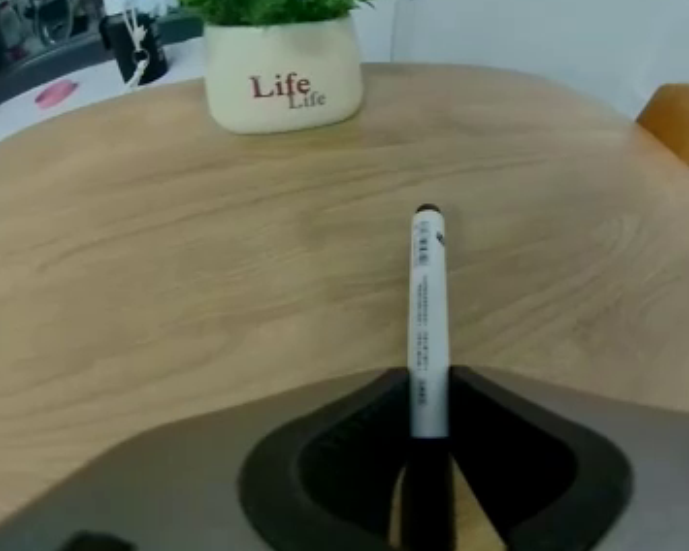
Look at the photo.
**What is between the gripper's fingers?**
A white marker with a black end

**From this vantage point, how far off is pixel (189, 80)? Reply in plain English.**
Approximately 26.0 centimetres.

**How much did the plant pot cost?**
The photo can't tell me what the pot cost.

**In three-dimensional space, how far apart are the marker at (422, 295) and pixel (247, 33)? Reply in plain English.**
About 18.5 centimetres apart.

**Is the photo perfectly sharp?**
No, it looks somewhat soft and blurry, especially in the small print.

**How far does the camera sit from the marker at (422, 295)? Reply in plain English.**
Approximately 12.2 centimetres.

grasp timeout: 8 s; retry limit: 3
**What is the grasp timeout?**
8 s

